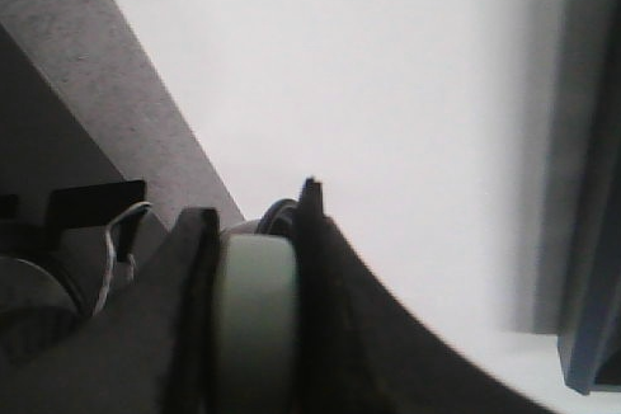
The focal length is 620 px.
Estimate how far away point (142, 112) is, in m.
0.441
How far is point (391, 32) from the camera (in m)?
0.414
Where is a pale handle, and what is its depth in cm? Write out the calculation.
Location: (255, 334)
Edge pixels: (212, 340), (297, 341)
Size in the image = √((297 − 212)² + (341 − 340)²) = 85 px
Actual size ≈ 1.3 cm
Distance = focal length × actual size ÷ size in the image = 620 × 1.3 ÷ 85 = 9.5 cm
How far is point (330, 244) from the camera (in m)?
0.105
